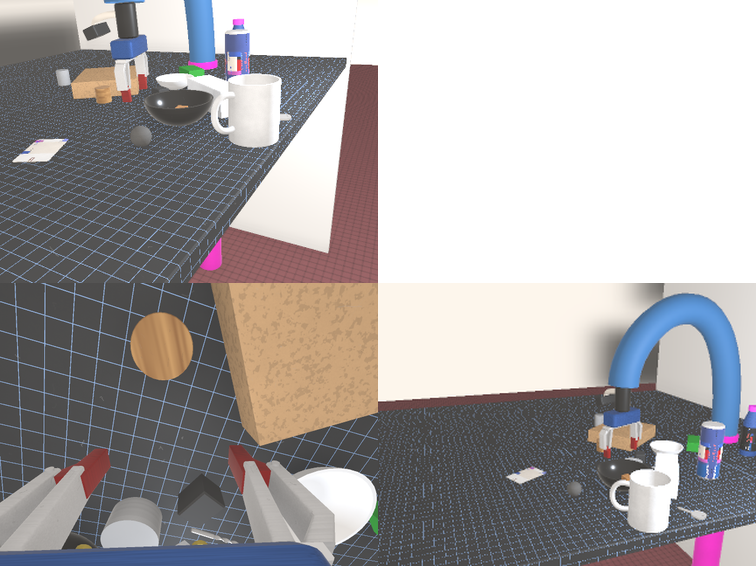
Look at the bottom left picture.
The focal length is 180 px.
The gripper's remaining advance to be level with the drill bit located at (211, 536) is 14 mm.
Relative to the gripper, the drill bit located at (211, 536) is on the right.
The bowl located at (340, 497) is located 167 mm from the end effector's fingertips.
